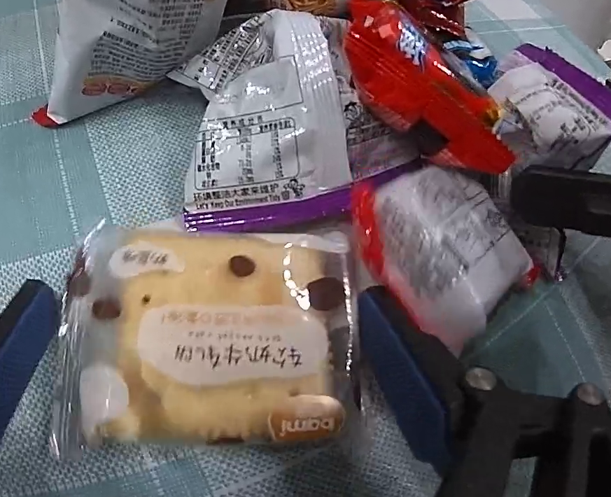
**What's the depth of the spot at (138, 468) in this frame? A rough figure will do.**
10 centimeters

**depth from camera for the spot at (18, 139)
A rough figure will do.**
14 centimeters

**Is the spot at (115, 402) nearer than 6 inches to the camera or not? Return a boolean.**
true

